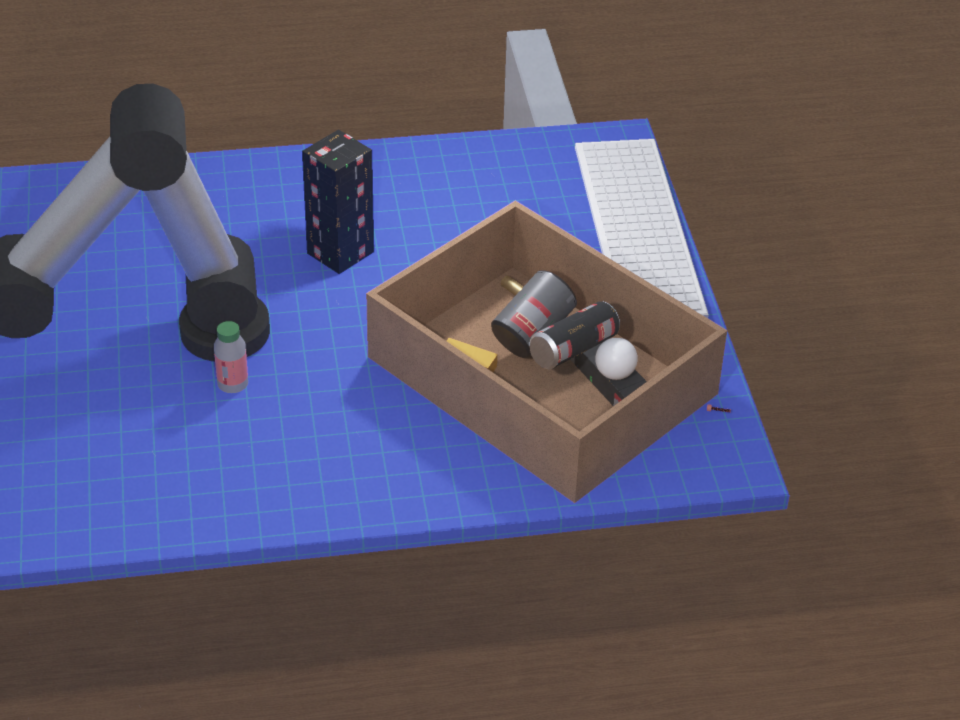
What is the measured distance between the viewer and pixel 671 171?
182.17 inches

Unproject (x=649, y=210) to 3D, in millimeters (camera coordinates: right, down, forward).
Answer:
(263, -232, 2997)

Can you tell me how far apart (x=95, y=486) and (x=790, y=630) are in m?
1.536

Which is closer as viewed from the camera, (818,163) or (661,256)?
(661,256)

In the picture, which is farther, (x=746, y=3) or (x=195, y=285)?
(x=746, y=3)

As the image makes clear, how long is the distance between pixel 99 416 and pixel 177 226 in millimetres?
289

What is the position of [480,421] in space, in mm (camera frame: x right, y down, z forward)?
(1, 84, 2629)

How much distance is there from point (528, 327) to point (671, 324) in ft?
0.658

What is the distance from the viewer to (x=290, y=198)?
3027mm

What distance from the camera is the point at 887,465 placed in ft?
12.853

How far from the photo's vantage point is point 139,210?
9.832ft

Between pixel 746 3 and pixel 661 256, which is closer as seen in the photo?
pixel 661 256

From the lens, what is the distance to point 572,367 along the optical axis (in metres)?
2.750

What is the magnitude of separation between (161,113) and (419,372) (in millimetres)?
502

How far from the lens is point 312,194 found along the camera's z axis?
2835mm

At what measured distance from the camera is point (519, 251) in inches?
113.31

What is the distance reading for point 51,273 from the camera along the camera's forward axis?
2.586 m
